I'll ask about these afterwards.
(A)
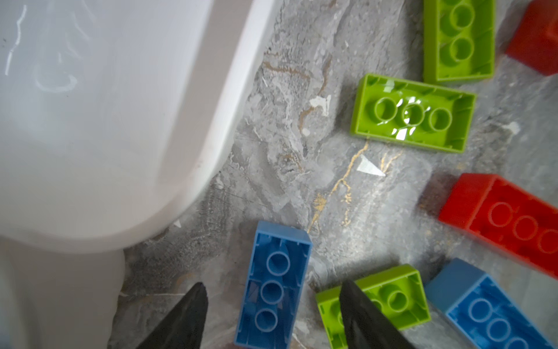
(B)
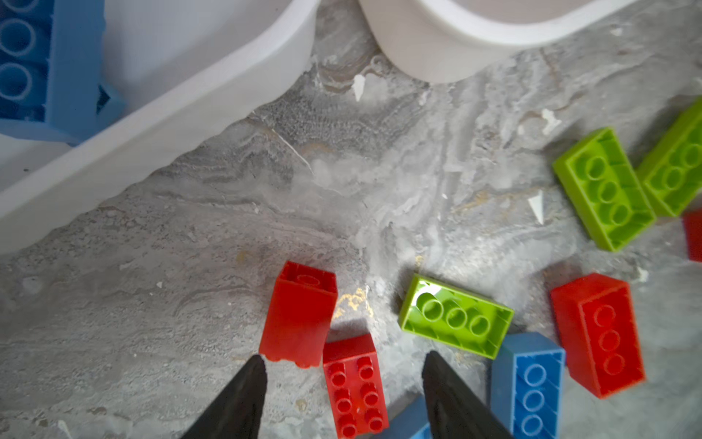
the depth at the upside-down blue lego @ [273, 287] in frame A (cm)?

about 11.5 cm

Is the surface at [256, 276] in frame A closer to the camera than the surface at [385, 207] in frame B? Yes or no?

yes

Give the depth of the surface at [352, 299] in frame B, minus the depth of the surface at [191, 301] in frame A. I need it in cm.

7.5 cm

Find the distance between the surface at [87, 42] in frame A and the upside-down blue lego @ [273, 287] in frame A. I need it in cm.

about 17.1 cm

